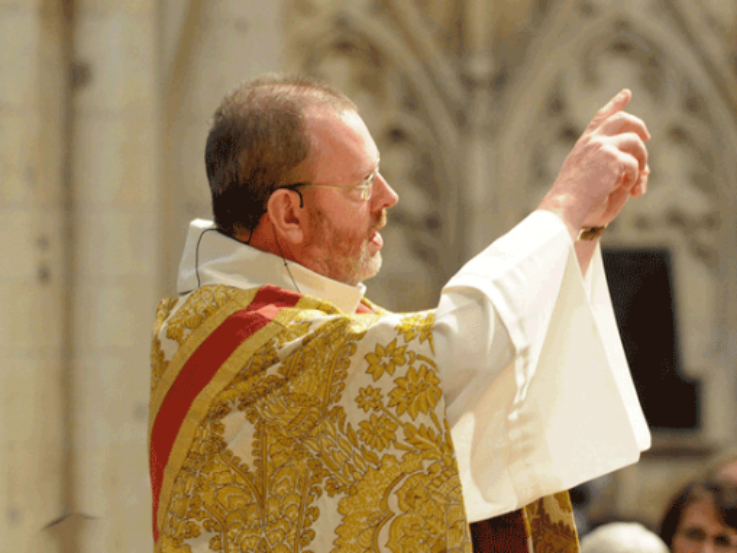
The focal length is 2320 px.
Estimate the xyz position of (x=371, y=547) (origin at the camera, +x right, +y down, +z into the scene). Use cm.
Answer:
(0, 29, 245)

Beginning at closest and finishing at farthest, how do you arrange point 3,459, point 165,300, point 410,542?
point 410,542
point 165,300
point 3,459

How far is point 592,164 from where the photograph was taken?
260 cm

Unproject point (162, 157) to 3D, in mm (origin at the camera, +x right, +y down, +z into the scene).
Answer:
(-658, -382, 7449)

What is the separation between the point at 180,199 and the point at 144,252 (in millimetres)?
683

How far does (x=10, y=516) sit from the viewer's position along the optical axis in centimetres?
663

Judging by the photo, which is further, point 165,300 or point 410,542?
point 165,300

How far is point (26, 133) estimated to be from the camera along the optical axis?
676 centimetres

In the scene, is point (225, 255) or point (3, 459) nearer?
point (225, 255)

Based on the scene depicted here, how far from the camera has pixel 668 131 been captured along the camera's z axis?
8957 millimetres

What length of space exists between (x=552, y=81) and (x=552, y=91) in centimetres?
6

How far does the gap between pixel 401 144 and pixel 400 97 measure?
20 cm

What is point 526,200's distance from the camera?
29.0 ft

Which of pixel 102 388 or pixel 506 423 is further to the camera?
pixel 102 388

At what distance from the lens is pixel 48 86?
6902 millimetres

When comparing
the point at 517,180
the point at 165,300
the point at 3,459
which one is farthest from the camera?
the point at 517,180

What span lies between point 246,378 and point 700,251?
670 centimetres

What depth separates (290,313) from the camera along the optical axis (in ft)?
8.40

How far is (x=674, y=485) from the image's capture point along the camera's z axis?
893 cm

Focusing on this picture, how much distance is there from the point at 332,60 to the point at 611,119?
6105mm

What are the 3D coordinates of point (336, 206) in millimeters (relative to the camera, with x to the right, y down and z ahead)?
(-37, -81, 2695)

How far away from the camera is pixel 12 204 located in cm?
672

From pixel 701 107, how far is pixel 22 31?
3144 mm
